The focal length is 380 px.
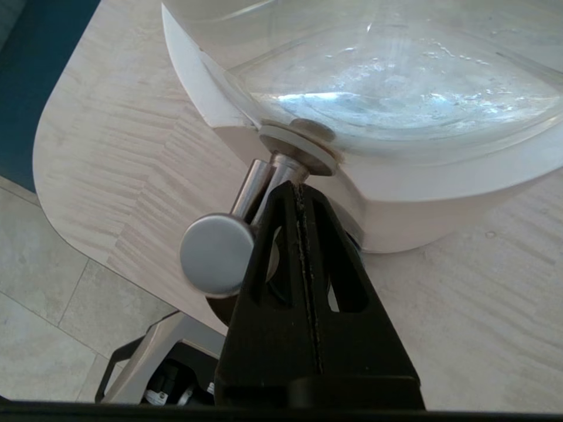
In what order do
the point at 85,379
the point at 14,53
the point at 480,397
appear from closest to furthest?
the point at 480,397 → the point at 14,53 → the point at 85,379

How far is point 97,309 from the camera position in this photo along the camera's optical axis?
3.919 ft

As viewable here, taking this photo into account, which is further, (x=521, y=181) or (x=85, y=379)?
(x=85, y=379)

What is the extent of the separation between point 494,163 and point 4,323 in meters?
1.587

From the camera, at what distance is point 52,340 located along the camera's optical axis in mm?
1209

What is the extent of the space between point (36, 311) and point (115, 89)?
113.0 centimetres

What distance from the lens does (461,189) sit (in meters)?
0.132

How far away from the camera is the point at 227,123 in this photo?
14.3 centimetres

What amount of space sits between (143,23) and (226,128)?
15.64 inches

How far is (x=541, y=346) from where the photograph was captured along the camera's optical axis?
1.054ft

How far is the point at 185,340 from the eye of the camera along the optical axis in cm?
91.3

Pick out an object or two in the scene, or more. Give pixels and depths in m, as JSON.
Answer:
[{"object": "tap", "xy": [218, 255], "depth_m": 0.106}]

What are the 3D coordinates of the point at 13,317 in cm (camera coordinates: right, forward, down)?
(-93.2, 125.2, 37.3)

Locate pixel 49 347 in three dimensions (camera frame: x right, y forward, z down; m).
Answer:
(-0.773, 1.207, 0.454)

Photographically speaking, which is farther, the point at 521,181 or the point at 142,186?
the point at 142,186

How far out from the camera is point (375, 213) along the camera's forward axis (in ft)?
0.505

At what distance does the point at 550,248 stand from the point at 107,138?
1.523 feet

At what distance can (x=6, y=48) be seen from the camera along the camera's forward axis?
0.879 metres
